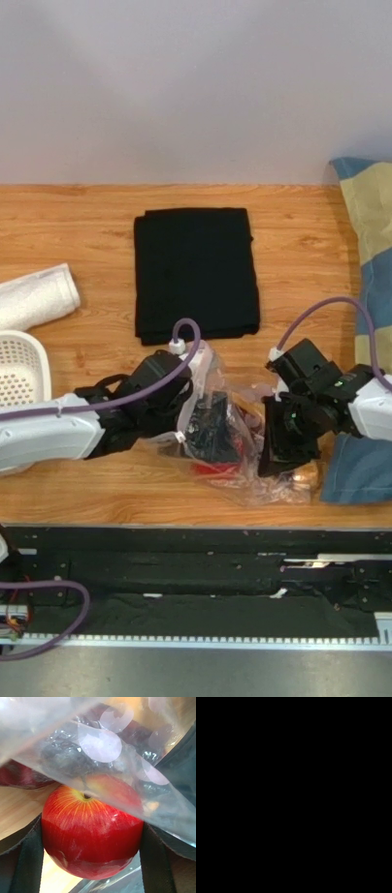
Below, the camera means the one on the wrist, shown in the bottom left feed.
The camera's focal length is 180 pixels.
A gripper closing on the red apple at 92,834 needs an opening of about 2.6 inches.
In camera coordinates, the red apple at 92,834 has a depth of 4.1 inches.
